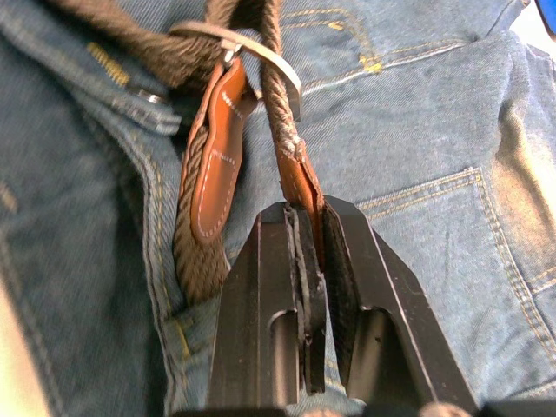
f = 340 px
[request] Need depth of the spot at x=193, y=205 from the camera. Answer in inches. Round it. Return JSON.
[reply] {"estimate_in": 4}
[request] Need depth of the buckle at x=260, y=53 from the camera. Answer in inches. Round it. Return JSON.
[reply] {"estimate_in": 4}
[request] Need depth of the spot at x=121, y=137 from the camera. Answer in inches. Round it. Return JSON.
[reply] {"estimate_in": 5}
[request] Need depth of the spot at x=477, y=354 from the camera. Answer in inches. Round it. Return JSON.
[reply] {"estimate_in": 9}
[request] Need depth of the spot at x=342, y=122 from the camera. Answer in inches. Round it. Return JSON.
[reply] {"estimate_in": 8}
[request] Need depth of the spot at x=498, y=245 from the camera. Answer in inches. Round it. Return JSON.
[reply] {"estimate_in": 9}
